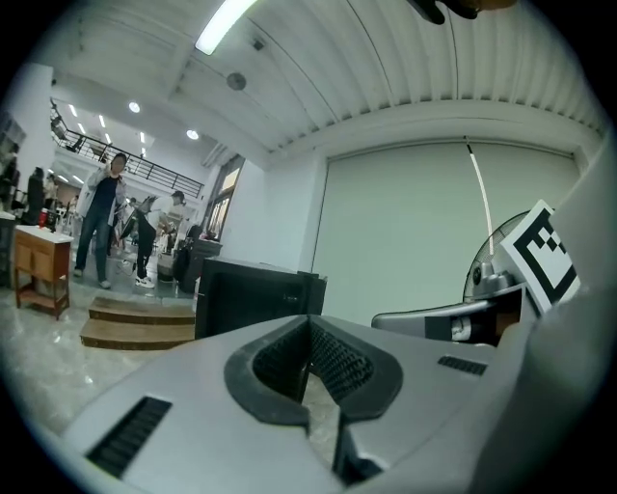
Operator: Which is at a greater distance from the camera, the point at column 273, row 148 or the point at column 293, row 231? Use a full sentence.
Robot: In this photo, of the point at column 273, row 148 and the point at column 293, row 231, the more distant one is the point at column 273, row 148.
Operator: How much farther from the viewer is the point at column 271, row 140 than the point at column 359, row 220? Use a full sentence.
Robot: Seen from the camera, the point at column 271, row 140 lies further off than the point at column 359, row 220 by about 0.64 m.
Operator: Say which is nearer to the lens: the point at column 391, row 271 or the point at column 321, row 272. Use a full sentence.
Robot: For the point at column 391, row 271 versus the point at column 321, row 272, closer to the camera is the point at column 391, row 271.
Operator: what depth is the point at column 400, row 125 at
Use a full sentence.
Robot: The distance from the camera to the point at column 400, row 125 is 1.25 m.
